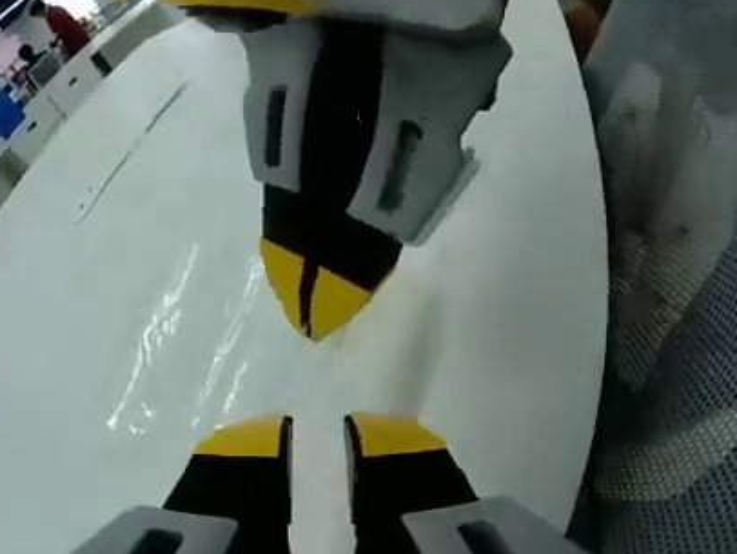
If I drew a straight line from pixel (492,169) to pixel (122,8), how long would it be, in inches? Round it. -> 205in
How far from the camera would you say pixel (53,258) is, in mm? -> 401mm
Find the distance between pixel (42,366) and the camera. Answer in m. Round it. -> 0.30m
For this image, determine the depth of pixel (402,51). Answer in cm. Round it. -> 8cm
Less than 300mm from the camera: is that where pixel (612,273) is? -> Yes
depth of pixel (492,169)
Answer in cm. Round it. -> 27cm
